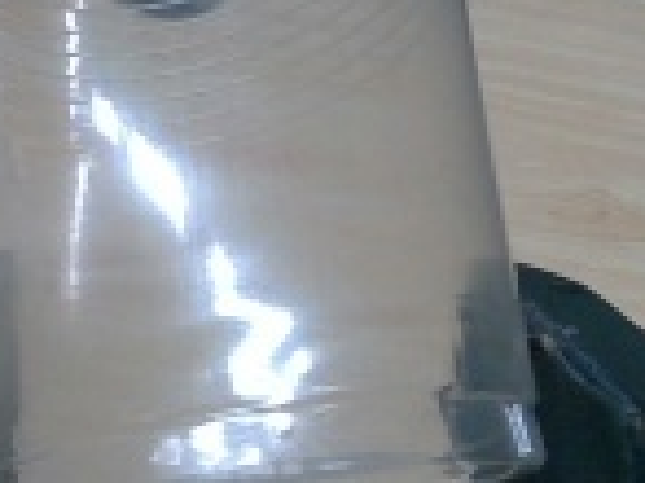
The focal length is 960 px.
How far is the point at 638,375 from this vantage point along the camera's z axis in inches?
3.22

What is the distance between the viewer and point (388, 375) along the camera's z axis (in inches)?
2.96

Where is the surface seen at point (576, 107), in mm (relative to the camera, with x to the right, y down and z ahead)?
(92, -49, 381)

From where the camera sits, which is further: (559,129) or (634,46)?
(634,46)

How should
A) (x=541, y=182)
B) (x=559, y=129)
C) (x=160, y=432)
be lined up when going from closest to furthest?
(x=160, y=432)
(x=541, y=182)
(x=559, y=129)

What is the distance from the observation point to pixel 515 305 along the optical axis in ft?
0.282

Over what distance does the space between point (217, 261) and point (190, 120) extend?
1.1 cm

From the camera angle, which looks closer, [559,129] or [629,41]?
[559,129]

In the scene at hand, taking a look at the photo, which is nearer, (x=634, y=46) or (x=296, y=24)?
(x=296, y=24)

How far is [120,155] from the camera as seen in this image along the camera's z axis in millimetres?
74

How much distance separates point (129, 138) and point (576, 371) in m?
0.042

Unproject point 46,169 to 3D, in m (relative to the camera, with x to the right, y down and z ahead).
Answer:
(-0.022, -0.006, 0.074)

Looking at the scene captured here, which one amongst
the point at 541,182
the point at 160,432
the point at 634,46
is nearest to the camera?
the point at 160,432

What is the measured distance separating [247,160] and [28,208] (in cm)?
1.8

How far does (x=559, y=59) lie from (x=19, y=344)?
0.361 metres

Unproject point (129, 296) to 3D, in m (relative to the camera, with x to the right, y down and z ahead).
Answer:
(-0.015, 0.004, 0.072)

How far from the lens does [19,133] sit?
0.075m

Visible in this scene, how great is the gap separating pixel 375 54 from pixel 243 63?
0.011 meters

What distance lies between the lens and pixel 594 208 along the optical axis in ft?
1.095

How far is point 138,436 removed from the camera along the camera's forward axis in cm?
7.0

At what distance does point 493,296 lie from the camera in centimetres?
8.3

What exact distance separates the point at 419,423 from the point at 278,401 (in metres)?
0.011

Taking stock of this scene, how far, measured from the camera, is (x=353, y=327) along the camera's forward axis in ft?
0.246
